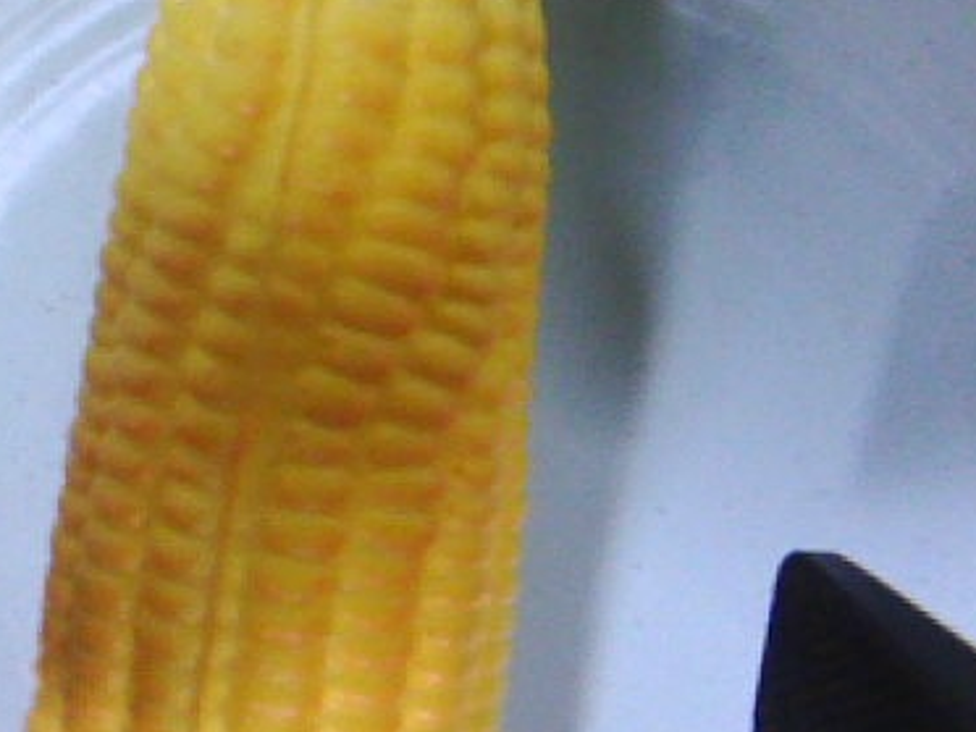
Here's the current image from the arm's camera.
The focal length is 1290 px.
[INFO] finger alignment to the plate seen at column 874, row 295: 2.3 inches right, 0.8 inches up.
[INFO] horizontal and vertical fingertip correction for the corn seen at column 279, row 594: 0.3 inches left, 0.3 inches up.
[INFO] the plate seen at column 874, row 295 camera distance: 5.8 inches.
